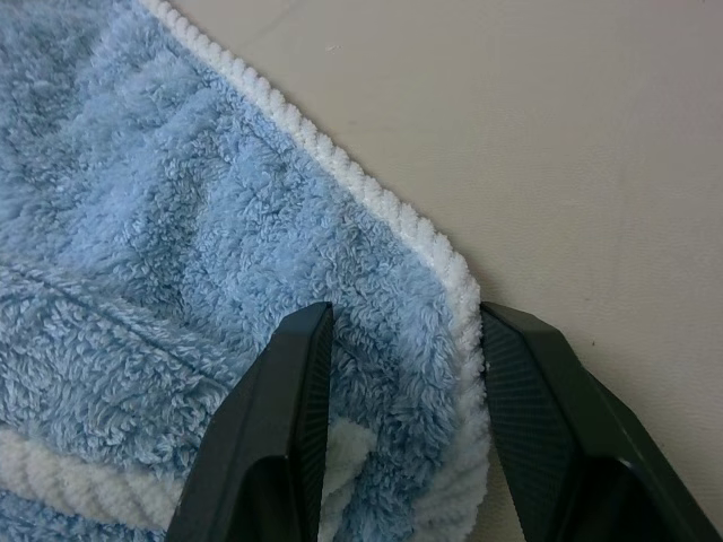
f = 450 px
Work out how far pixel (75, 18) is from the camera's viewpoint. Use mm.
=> 145 mm
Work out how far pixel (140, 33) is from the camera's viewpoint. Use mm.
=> 138 mm
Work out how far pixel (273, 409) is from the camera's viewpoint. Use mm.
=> 64 mm
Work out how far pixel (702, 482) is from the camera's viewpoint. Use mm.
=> 85 mm
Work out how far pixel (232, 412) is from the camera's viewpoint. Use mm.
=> 65 mm
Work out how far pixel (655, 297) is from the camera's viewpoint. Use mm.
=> 98 mm
